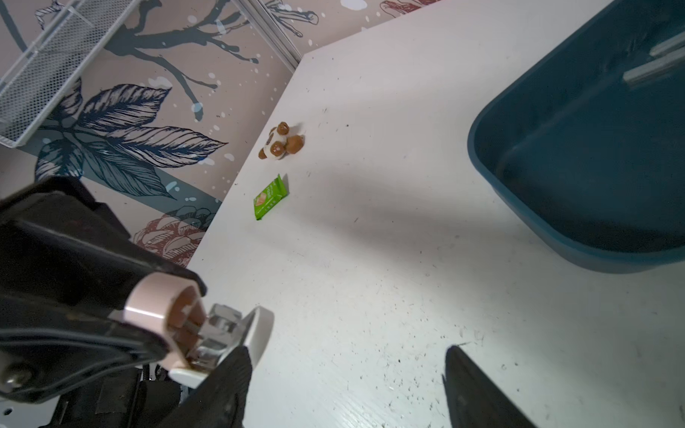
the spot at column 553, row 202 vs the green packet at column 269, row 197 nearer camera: The spot at column 553, row 202.
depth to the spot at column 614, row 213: 7.7in.
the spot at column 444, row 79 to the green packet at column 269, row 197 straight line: 13.7in.
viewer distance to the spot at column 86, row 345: 3.8in.
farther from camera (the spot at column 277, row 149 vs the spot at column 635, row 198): The spot at column 277, row 149.
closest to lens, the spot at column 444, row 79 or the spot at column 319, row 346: The spot at column 319, row 346.
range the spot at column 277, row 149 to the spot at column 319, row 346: 14.3in.
